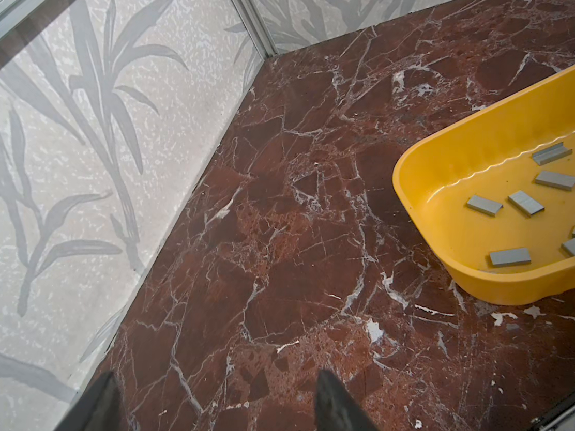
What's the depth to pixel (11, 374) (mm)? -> Approximately 421 mm.
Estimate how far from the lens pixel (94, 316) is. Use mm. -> Approximately 521 mm.
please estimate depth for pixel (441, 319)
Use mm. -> Approximately 358 mm.
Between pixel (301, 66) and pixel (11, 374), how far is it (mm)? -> Approximately 713 mm.
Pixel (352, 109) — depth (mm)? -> Approximately 584 mm.
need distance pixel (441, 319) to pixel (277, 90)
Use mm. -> Approximately 519 mm.
